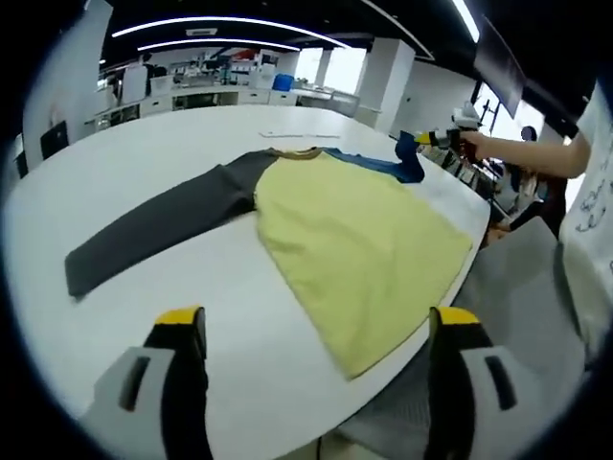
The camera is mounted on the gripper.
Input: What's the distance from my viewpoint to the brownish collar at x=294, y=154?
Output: 17.1 inches.
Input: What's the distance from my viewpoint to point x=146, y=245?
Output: 7.1 inches.
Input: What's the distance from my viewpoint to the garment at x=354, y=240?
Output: 10.6 inches.
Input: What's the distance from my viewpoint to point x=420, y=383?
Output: 5.3 inches.
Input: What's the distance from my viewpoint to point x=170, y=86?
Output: 56.3 inches.
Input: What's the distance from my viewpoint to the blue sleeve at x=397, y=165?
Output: 22.0 inches.
